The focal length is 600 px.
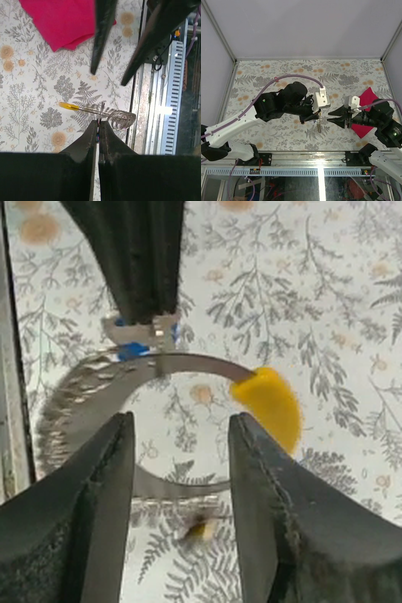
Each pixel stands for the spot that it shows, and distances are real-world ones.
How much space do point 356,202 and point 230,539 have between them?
38.3cm

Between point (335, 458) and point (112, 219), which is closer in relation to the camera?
point (112, 219)

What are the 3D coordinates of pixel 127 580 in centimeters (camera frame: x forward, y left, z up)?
(43.0, 5.2, -12.5)

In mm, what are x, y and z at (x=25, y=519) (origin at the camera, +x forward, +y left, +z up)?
(82, 24, -16)

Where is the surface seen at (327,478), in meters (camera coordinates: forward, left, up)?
(0.477, -0.099, -0.059)

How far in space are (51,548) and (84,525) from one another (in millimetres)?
16

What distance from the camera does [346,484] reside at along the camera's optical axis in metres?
0.475

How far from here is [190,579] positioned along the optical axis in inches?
17.08

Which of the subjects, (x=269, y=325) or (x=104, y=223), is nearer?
(x=104, y=223)

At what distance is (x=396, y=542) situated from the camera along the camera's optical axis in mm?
72

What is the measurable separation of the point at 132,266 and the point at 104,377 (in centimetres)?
3.9

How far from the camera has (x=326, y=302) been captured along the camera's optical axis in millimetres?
555

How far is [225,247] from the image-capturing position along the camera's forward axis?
57.6 cm

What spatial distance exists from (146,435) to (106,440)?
1.181ft

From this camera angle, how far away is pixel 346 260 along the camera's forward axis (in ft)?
1.905

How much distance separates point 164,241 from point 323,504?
0.087m

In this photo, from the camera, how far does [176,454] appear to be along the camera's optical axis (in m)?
0.475

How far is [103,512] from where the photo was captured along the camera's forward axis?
0.092m

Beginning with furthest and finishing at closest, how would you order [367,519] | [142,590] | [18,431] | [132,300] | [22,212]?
[22,212] > [18,431] > [142,590] > [132,300] > [367,519]

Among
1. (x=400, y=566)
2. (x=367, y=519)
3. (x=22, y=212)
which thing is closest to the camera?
(x=400, y=566)

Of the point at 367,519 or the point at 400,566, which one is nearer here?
the point at 400,566

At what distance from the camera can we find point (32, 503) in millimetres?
90
